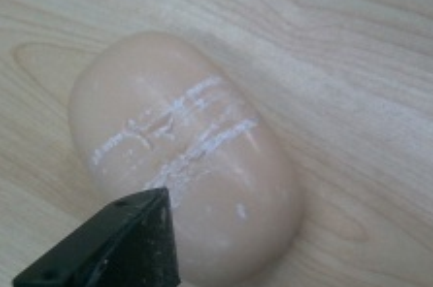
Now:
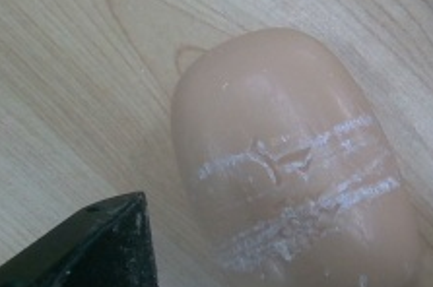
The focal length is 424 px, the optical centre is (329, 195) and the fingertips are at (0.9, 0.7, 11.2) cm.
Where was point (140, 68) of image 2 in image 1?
[52, 103]
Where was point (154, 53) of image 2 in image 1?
[59, 88]
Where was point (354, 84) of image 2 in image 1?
[204, 57]
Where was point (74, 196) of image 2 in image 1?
[22, 220]
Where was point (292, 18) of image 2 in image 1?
[160, 28]
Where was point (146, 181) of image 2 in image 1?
[76, 191]
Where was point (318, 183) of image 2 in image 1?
[183, 139]
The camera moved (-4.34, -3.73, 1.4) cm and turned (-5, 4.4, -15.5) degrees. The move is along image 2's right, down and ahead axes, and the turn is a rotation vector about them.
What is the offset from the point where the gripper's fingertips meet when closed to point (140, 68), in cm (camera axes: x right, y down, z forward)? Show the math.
Match in image 1: (52, 103)
Lens distortion: small
Corrected for the turn = (52, 103) rotated by (5, -4.4, 15.5) degrees = (37, -25)
Parallax in x = 37 - 140 = -103 px
Pixels from centre = 37 - 329 = -292 px
Depth = (focal length · move right - pixels from centre · move ahead) / parallax = (424 · (-4.34) - (-292) · 1.4) / (-103) = (-1840.16 - (-408.8)) / (-103) = -1431.36 / (-103) = 13.9 cm
Right of the camera = (x - centre x) · depth / focal length = (140 - 329) · 13.9 / 424 = -6.2 cm
Down from the camera = (y - centre y) · depth / focal length = (68 - 195) · 13.9 / 424 = -4.2 cm
From the fingertips = (right, down, depth) - fingertips = (-6.2, -4.2, 13.9) - (0.9, 0.7, 11.2) = (-7.1, -4.9, 2.7) cm
Between the fingers? no
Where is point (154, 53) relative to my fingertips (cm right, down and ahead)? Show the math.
Match in image 1: (59, 88)
Lens distortion: small
Corrected for the turn = (59, 88) rotated by (5, -4.4, 15.5) degrees = (49, -39)
Parallax in x = 49 - 154 = -105 px
Pixels from centre = 49 - 329 = -280 px
Depth = (focal length · move right - pixels from centre · move ahead) / parallax = (424 · (-4.34) - (-280) · 1.4) / (-105) = (-1840.16 - (-392)) / (-105) = -1448.16 / (-105) = 13.8 cm
Right of the camera = (x - centre x) · depth / focal length = (154 - 329) · 13.8 / 424 = -5.7 cm
Down from the camera = (y - centre y) · depth / focal length = (53 - 195) · 13.8 / 424 = -4.6 cm
From the fingertips = (right, down, depth) - fingertips = (-5.7, -4.6, 13.8) - (0.9, 0.7, 11.2) = (-6.6, -5.3, 2.6) cm
Between the fingers? no
